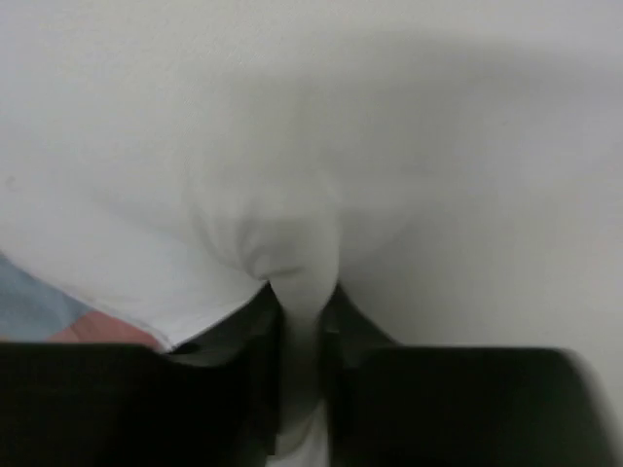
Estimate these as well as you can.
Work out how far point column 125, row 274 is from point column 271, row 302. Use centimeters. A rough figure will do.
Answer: 6cm.
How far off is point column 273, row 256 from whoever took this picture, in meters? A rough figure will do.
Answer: 0.13m.
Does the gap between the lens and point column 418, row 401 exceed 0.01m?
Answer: Yes.
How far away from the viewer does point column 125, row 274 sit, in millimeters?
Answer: 138mm.
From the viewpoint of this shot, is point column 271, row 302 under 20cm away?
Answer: Yes.
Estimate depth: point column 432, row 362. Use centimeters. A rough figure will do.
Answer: 3cm.
